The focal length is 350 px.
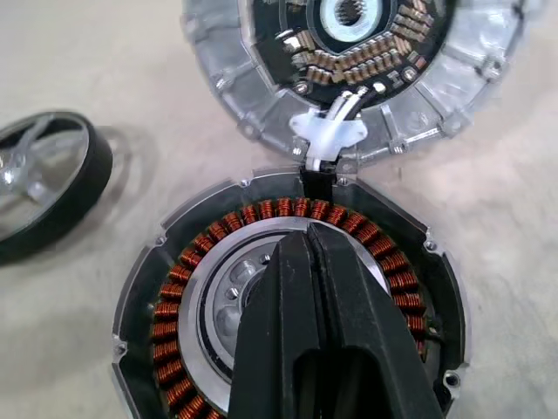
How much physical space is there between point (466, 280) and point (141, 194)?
141mm

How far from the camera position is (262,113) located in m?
0.11

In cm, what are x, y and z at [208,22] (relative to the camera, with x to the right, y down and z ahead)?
(-1.9, -5.3, 9.6)

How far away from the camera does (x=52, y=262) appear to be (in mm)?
151

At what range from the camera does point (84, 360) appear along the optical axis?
0.409ft

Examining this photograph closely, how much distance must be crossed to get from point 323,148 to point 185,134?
98 mm

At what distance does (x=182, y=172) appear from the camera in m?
0.17

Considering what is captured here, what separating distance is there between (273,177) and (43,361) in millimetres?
111

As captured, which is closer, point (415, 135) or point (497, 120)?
point (415, 135)

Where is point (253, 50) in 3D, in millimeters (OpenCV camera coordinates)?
(-6, -46, 100)

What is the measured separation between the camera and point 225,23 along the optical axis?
0.10 metres

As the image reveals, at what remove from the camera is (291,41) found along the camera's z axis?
9.8cm

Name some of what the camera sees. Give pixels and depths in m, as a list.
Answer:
- motor housing (175, 271): 0.111 m
- lid (261, 97): 0.105 m

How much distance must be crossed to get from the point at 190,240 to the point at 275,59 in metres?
0.07

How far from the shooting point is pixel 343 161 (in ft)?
0.36

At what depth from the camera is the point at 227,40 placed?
0.324 ft

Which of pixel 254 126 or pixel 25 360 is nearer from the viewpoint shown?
pixel 254 126

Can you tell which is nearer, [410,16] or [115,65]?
[410,16]
